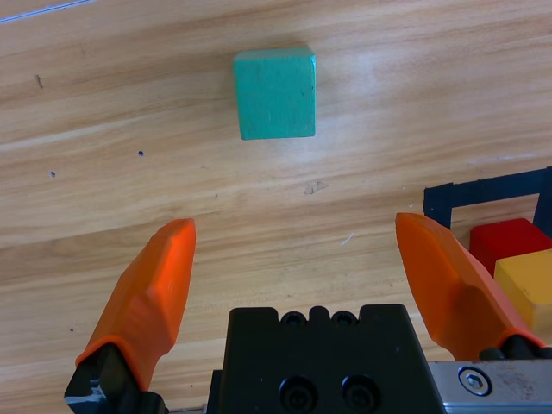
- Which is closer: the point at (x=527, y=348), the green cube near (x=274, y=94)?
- the point at (x=527, y=348)
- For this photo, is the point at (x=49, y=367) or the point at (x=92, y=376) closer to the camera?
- the point at (x=92, y=376)
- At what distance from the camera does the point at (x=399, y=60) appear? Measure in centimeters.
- 19.8 centimetres
